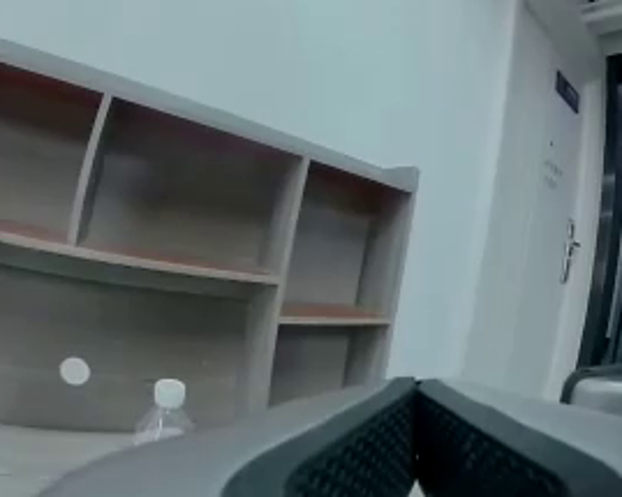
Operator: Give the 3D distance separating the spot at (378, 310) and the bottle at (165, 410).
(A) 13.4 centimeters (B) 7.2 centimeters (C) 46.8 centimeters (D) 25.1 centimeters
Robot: C
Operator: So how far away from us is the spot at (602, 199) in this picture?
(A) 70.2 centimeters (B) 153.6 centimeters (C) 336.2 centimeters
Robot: B
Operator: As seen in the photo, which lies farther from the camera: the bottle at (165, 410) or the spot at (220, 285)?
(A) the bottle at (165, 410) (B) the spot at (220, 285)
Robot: B
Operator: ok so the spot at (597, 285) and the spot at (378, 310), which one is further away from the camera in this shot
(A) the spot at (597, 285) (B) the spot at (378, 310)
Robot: A
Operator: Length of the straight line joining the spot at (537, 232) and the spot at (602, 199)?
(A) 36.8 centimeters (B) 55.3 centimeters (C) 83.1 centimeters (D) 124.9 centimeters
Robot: C
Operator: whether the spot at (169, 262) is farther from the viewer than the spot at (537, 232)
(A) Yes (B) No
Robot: B
